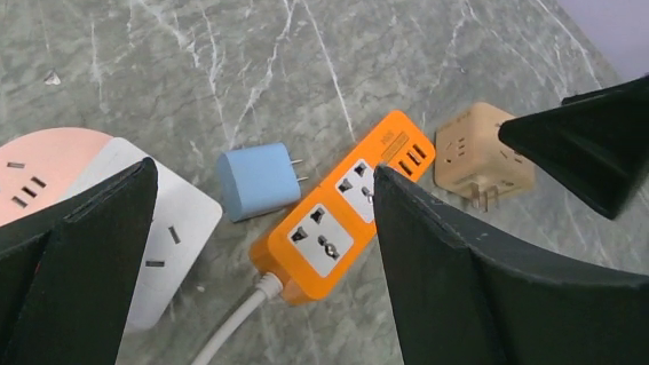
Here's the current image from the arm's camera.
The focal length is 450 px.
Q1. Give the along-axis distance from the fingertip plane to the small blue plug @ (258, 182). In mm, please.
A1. The small blue plug @ (258, 182) is 65 mm ahead.

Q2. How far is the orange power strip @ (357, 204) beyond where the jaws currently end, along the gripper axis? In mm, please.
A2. Around 65 mm to go.

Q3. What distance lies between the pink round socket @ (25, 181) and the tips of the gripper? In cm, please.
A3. Looks like 14.5 cm.

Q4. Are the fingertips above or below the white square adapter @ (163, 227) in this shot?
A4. The fingertips appear above the white square adapter @ (163, 227) in the shot.

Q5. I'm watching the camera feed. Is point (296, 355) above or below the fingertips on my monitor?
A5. In the picture, point (296, 355) is below the fingertips.

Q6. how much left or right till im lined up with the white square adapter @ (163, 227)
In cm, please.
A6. That's 4.3 cm to the left.

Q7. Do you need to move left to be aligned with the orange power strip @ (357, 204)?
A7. no

